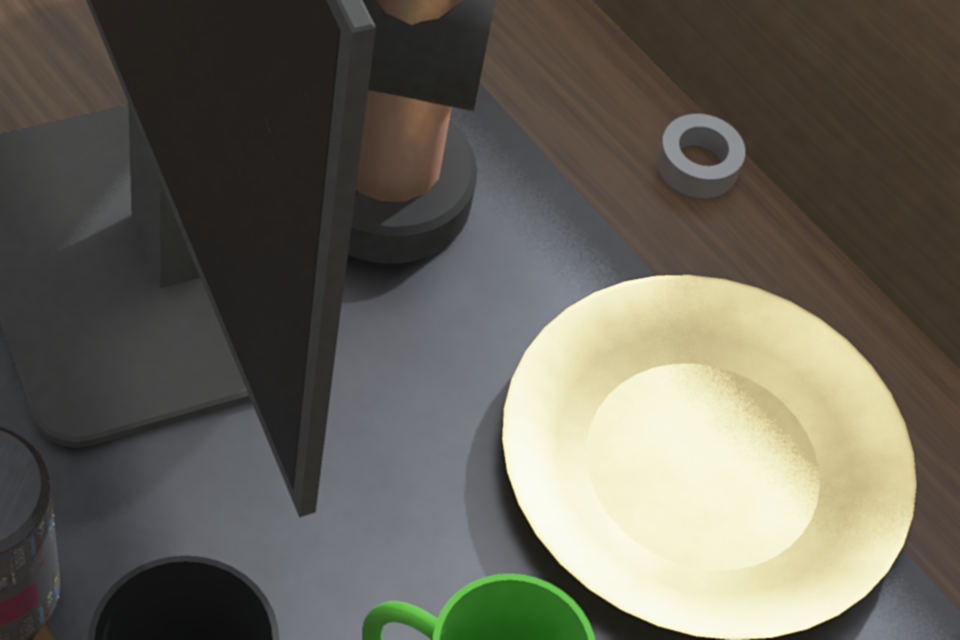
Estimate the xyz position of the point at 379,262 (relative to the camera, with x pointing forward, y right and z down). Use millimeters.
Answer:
(1156, -59, -34)

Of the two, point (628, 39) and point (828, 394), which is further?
point (628, 39)

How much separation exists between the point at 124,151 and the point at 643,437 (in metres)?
0.352

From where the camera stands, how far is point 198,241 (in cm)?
93.5

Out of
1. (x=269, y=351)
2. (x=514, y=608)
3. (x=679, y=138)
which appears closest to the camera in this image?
(x=269, y=351)

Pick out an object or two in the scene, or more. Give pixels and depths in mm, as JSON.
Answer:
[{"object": "plate", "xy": [709, 457], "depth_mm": 1109}]

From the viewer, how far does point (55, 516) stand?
3.414ft

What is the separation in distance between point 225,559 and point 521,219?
291 mm

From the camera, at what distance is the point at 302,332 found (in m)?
0.790

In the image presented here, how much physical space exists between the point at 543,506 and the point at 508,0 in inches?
15.36

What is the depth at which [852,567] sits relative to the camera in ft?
3.495

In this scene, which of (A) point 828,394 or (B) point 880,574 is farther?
(A) point 828,394

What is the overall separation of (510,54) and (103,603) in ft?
1.682

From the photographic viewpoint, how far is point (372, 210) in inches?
44.82

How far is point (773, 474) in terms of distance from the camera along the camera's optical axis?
1.108m

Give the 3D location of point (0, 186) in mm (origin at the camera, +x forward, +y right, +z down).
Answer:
(1145, -279, -78)

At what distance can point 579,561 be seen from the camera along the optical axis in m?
1.043

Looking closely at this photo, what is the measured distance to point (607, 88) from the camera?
1.263m
